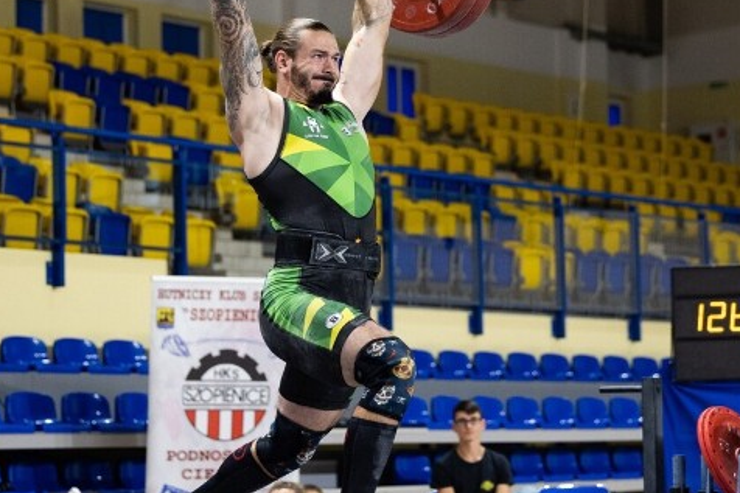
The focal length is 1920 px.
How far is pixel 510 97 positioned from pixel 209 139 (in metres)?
7.64

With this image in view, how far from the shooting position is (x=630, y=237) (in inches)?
618

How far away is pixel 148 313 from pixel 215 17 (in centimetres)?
736

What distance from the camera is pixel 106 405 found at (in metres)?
11.6

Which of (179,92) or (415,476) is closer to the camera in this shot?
(415,476)

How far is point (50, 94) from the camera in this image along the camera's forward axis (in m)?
16.8

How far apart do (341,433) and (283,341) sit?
6950 mm

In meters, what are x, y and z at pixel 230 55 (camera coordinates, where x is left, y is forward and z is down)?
(0.39, 5.34, -0.53)

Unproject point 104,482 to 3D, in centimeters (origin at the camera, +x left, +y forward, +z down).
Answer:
(155, 1142, 138)

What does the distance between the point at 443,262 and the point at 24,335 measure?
11.8ft

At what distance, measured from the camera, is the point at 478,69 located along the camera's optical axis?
78.1ft

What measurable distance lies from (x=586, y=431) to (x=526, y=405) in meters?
0.68

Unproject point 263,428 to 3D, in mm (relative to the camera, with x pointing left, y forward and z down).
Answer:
(574, 10471, 982)

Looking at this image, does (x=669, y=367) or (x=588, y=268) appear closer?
(x=669, y=367)

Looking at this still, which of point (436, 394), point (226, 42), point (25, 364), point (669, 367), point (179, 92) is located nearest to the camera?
point (226, 42)

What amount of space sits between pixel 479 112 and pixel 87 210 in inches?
400

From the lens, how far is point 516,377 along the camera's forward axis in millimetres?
14375

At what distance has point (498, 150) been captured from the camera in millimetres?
21305

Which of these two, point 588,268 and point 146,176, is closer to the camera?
point 146,176

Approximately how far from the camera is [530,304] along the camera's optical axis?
49.4 feet

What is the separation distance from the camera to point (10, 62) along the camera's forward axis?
17.2m

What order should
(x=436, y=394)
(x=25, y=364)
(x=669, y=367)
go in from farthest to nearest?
(x=436, y=394) → (x=25, y=364) → (x=669, y=367)

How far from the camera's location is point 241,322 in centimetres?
1044
